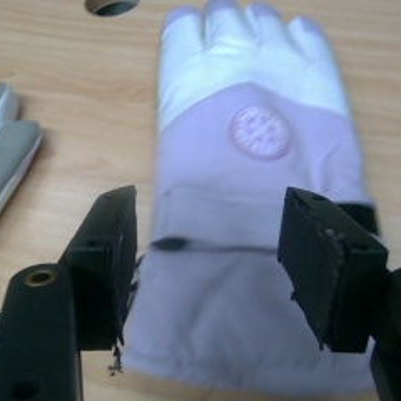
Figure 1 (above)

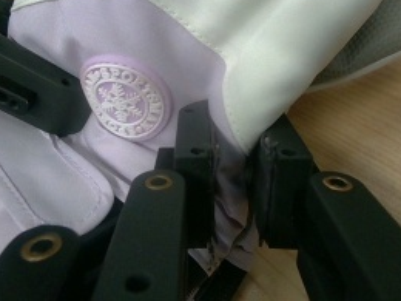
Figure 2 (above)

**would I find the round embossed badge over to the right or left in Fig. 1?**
right

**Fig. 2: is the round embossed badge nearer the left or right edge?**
left

